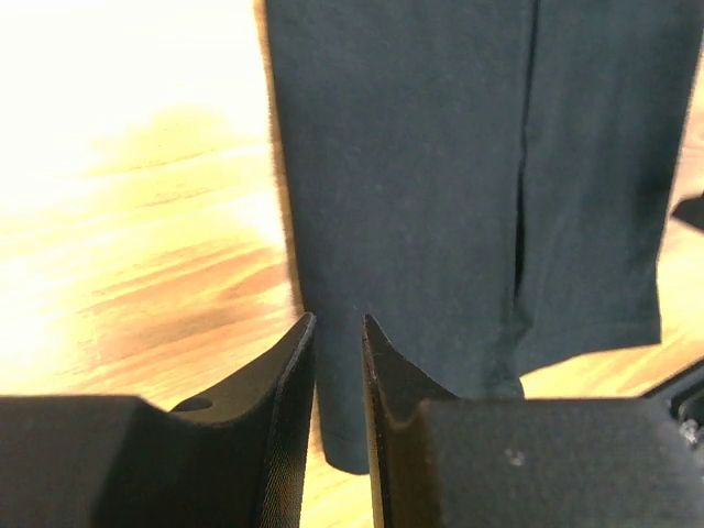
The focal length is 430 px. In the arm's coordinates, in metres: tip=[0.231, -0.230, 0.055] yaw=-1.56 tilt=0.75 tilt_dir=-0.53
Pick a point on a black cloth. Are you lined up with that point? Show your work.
Black cloth: pixel (480, 147)
Going straight down, the gripper lands at: (298, 292)
Offset right in the picture: about 0.094 m
Offset up in the picture: about 0.061 m
Picture right, in the arm's axes = (cos(yaw), sin(yaw)) = (cos(-1.56), sin(-1.56)) = (0.011, -1.000)
Picture up, in the arm's axes = (-sin(yaw), cos(yaw)) = (1.000, 0.011)
Move = offset right * picture right + offset up * picture up = 0.094 * (0.011, -1.000) + 0.061 * (1.000, 0.011) = (0.062, -0.093) m
New position = tip + move = (0.231, -0.230) + (0.062, -0.093) = (0.293, -0.323) m
Length of the move = sqrt(0.062^2 + (-0.093)^2) = 0.112 m
Lined up (within 0.02 m)? 0.112 >= 0.02, so no
